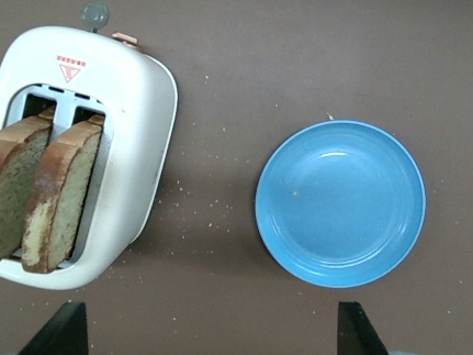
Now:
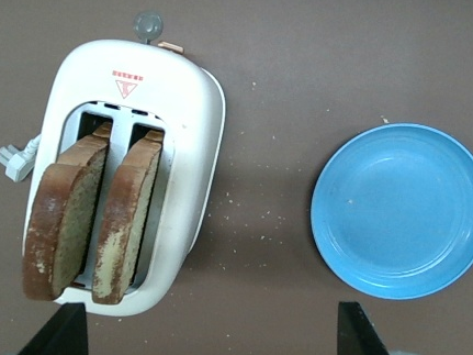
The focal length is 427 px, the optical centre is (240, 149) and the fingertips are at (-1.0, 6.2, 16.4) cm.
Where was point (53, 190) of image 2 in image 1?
out of view
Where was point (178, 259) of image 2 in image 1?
[117, 238]
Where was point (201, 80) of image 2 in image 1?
[142, 68]
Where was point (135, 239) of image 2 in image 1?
[69, 214]
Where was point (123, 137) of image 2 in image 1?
[66, 119]
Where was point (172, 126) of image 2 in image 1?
[112, 111]
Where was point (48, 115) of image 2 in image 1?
out of view
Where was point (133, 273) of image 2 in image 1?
[70, 248]
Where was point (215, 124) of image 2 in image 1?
[159, 112]
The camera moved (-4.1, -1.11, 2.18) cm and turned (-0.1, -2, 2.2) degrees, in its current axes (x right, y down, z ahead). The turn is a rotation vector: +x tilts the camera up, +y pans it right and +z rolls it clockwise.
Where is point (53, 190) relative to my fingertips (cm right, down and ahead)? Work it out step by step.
Match in image 1: out of view, so can't triangulate
Depth ~ 26.0 cm
Right of the camera = (x - centre x) * depth / focal length = (53 - 240) * 26.0 / 427 = -11.4 cm
Down from the camera = (y - centre y) * depth / focal length = (190 - 149) * 26.0 / 427 = 2.5 cm
Offset = (right, down, depth) - fingertips = (-11.4, 2.5, 26.0) - (-1.0, 6.2, 16.4) = (-10.4, -3.7, 9.6) cm
Is that point where the fingertips would close? no
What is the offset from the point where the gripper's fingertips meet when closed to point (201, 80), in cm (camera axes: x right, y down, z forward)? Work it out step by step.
Match in image 1: (142, 68)
Lens distortion: small
With the camera's turn undone = (142, 68) rotated by (0.1, 2, -2.2) degrees = (155, 71)
Disparity in x = 155 - 201 = -46 px
Pixels from centre = 155 - 240 = -85 px
Depth = (focal length * move right - pixels from centre * move ahead) / disparity = (427 * (-4.1) - (-85) * 2.18) / (-46) = (-1750.7 - (-185.3)) / (-46) = -1565.4 / (-46) = 34.0 cm
Right of the camera = (x - centre x) * depth / focal length = (201 - 240) * 34.0 / 427 = -3.1 cm
Down from the camera = (y - centre y) * depth / focal length = (80 - 149) * 34.0 / 427 = -5.5 cm
Offset = (right, down, depth) - fingertips = (-3.1, -5.5, 34.0) - (-1.0, 6.2, 16.4) = (-2.1, -11.7, 17.6) cm
Is that point where the fingertips would close? no
